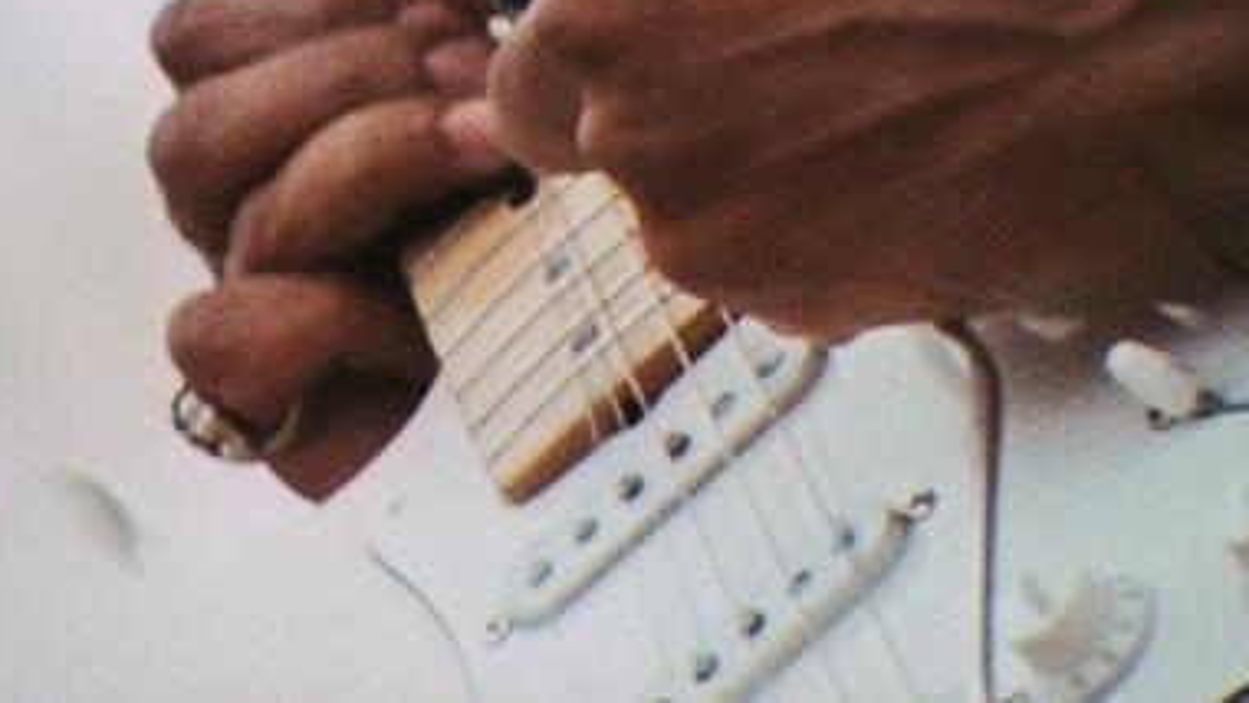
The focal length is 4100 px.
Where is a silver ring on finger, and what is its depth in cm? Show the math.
Position in the image: (228, 428)
Endpoints: (172, 418), (290, 441)
Size in the image = √((290 − 172)² + (441 − 418)²) = 120 px
True size ≈ 2.4 cm
Distance = focal length × true size / size in the image = 4100 × 2.4 / 120 = 82.0 cm
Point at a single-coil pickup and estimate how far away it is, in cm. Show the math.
Position in the image: (659, 471)
Endpoints: (494, 629), (803, 343)
Size in the image = √((803 − 494)² + (629 − 343)²) = 421 px
True size ≈ 7.5 cm
Distance = focal length × true size / size in the image = 4100 × 7.5 / 421 = 73.0 cm
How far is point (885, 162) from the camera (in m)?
0.627
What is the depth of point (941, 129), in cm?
62.4
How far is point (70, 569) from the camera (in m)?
0.826
